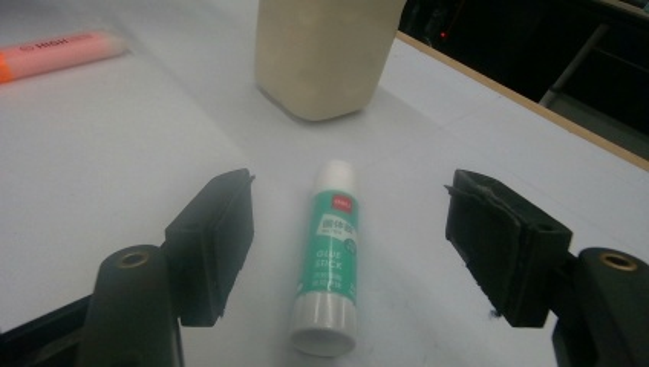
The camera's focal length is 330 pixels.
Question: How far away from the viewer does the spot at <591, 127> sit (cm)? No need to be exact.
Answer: Around 137 centimetres

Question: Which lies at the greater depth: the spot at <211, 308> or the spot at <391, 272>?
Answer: The spot at <391, 272>

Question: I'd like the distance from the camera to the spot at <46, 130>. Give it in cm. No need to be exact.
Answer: Around 19 centimetres

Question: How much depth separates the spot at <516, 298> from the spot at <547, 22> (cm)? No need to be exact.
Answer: Around 119 centimetres

